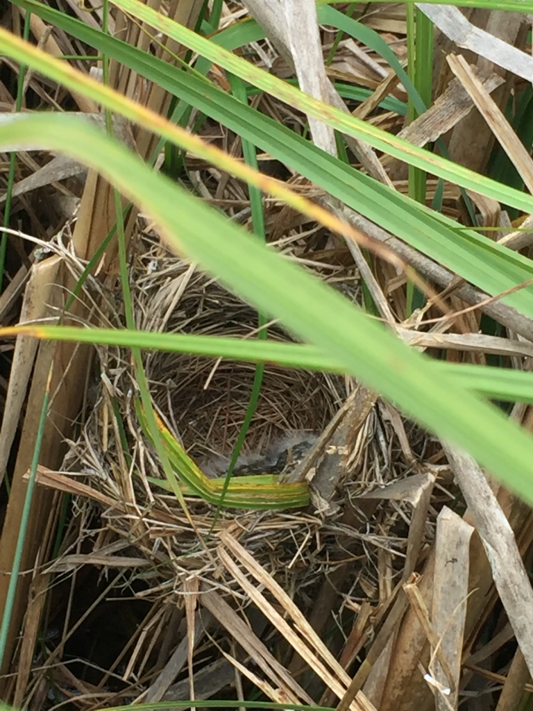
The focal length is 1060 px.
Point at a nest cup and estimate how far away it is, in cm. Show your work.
Location: (225, 382)
Edges: (139, 261), (289, 444)
Size in pixels = √((289 - 139)² + (444 - 261)²) = 237 px
Physical size ≈ 9.0 cm
Depth = focal length × physical size / size in pixels = 1060 × 9.0 / 237 = 40.3 cm
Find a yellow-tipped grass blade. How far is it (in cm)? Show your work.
Location: (213, 487)
Edges: (139, 423), (305, 505)
Size in pixels = √((305 - 139)² + (505 - 423)²) = 185 px
Physical size ≈ 5.2 cm
Depth = focal length × physical size / size in pixels = 1060 × 5.2 / 185 = 29.8 cm
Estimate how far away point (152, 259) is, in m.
0.329
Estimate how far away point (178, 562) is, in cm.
29.4
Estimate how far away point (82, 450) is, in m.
0.306
